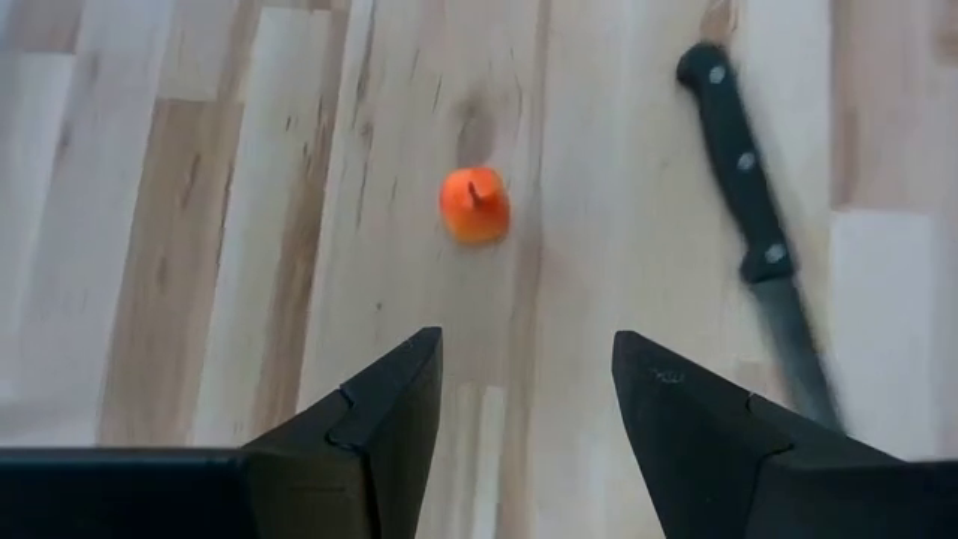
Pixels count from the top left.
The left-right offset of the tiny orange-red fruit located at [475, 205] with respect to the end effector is 1.3 centimeters to the left.
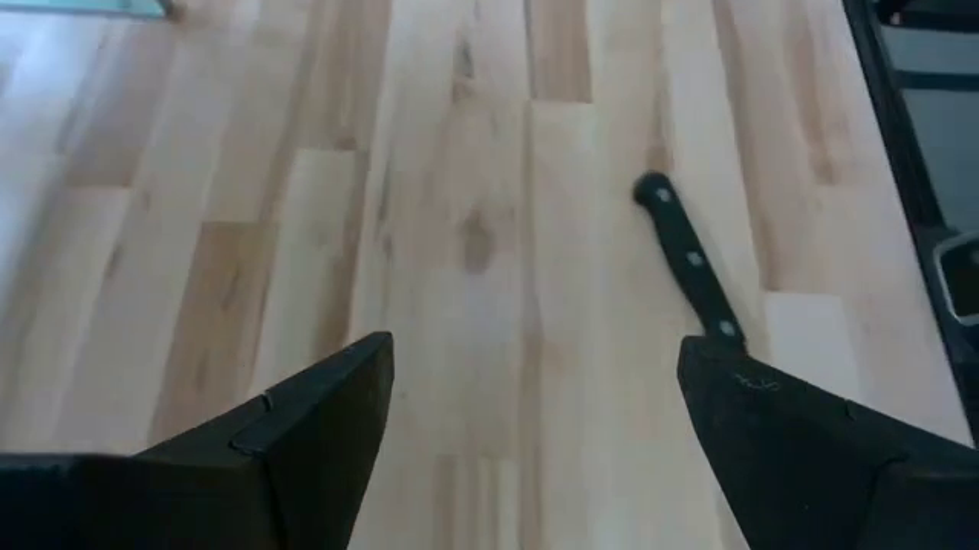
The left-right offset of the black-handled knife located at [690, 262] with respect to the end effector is 9.4 centimeters to the right.
